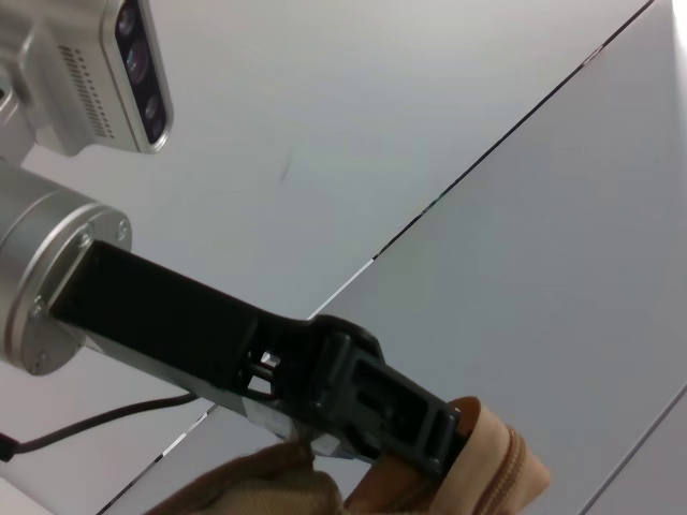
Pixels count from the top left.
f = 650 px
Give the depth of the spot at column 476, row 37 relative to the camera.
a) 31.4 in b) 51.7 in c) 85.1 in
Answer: a) 31.4 in
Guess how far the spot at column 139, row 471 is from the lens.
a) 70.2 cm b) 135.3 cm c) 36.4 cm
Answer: a) 70.2 cm
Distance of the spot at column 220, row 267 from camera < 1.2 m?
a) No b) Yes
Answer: b) Yes
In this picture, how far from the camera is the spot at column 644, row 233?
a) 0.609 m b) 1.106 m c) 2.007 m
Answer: a) 0.609 m
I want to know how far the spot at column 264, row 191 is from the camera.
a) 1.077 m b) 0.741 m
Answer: b) 0.741 m
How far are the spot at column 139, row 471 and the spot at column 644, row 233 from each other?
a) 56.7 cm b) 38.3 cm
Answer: a) 56.7 cm
